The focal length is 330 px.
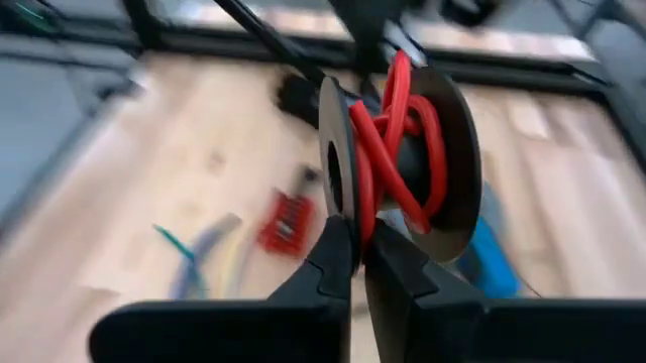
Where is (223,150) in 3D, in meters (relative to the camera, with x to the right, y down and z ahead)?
(-0.126, -0.036, 0.420)

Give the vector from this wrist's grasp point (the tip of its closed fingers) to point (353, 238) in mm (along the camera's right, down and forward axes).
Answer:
(-1, -1, -16)

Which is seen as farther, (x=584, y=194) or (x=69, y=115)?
(x=69, y=115)

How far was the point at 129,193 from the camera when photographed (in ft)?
1.231

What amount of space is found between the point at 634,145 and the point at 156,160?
628 millimetres

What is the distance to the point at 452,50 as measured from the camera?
54.3cm

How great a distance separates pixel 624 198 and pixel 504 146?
0.479 ft

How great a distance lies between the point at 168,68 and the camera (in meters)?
0.522

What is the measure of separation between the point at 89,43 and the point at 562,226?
0.750m

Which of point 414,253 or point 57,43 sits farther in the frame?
point 57,43

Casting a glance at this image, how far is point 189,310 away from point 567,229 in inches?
17.46

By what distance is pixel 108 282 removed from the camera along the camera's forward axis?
31.2cm

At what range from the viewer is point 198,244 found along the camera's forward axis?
339 millimetres

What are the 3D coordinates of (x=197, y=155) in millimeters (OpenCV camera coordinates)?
(-157, -29, 413)

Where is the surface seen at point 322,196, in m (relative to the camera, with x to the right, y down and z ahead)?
(0.001, 0.020, 0.382)

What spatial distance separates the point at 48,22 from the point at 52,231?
1.403ft

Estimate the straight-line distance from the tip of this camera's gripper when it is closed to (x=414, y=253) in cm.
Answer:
3.4

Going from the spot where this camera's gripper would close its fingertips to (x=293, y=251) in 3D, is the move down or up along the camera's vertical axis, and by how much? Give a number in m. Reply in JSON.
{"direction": "down", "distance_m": 0.055}

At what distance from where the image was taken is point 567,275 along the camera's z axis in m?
0.331

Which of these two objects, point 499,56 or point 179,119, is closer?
point 179,119

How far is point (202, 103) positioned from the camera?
1.556 feet

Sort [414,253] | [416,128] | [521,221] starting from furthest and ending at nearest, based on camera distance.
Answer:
[521,221] > [416,128] > [414,253]

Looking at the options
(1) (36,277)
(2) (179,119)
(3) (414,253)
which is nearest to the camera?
(3) (414,253)

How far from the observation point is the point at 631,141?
1.453 feet

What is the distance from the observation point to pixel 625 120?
18.11 inches

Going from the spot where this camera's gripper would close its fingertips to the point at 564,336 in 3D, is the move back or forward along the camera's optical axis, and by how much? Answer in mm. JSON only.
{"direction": "back", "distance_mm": 74}

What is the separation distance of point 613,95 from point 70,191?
2.474ft
